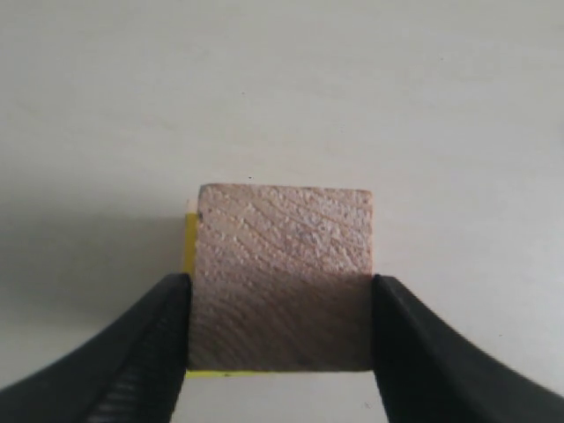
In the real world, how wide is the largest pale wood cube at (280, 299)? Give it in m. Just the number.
0.045
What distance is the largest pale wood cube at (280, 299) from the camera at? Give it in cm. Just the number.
10.0
